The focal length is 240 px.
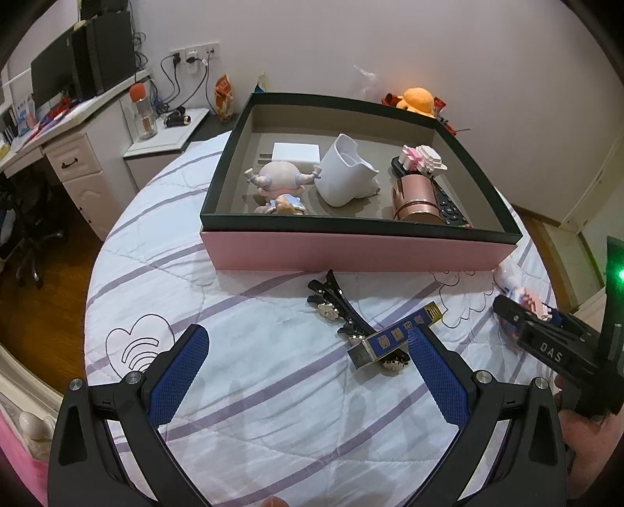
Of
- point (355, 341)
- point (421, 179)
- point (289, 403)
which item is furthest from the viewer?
point (421, 179)

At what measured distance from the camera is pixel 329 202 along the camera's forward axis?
0.214 meters

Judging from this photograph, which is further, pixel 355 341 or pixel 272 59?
pixel 272 59

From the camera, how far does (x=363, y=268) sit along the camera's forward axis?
0.186 meters

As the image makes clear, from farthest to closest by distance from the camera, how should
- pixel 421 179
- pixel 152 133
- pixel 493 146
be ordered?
1. pixel 493 146
2. pixel 152 133
3. pixel 421 179

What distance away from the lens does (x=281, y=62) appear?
0.794 meters

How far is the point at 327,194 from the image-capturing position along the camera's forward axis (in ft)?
0.681

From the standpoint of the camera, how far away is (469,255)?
0.584ft

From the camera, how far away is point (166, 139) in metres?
0.774

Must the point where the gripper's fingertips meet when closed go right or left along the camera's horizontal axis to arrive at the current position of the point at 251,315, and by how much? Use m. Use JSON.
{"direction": "left", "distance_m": 0.037}

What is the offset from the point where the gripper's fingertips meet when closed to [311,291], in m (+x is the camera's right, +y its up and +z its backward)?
(0.004, 0.009, -0.045)

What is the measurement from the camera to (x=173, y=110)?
2.957ft

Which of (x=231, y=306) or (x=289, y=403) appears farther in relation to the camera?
(x=231, y=306)

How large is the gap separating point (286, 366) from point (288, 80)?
1130 mm

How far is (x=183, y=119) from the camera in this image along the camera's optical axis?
809 mm

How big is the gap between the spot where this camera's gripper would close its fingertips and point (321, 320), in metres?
0.037

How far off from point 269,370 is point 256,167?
203 mm

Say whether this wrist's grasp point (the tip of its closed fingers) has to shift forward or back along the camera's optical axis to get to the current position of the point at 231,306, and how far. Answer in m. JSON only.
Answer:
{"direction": "forward", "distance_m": 0.032}

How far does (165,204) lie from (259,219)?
0.446ft

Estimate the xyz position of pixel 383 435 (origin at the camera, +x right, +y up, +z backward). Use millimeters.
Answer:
(51, -117, -120)

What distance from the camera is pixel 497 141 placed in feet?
3.348

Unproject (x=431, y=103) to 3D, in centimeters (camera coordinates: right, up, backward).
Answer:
(54.0, 66.2, -77.4)

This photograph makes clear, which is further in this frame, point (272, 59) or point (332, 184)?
point (272, 59)

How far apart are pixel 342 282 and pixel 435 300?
0.085 metres

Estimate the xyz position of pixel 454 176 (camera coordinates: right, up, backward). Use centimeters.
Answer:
(19.9, 10.8, -26.6)

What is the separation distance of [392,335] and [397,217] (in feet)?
0.353

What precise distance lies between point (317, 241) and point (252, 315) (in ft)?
0.222
